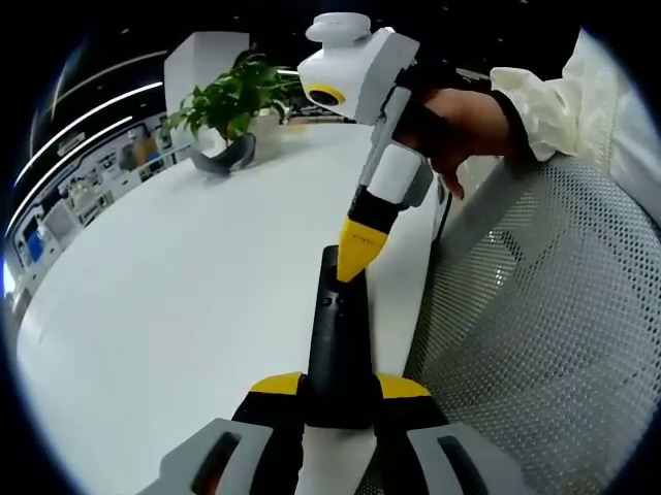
### Could you estimate how far the spot at pixel (507, 272) is from the camera?
about 11.9 cm

### What's the depth to the spot at pixel (344, 150)?
about 55.4 cm

### I need to know which is nearer the camera, the spot at pixel (211, 309) or the spot at pixel (319, 209).
the spot at pixel (211, 309)

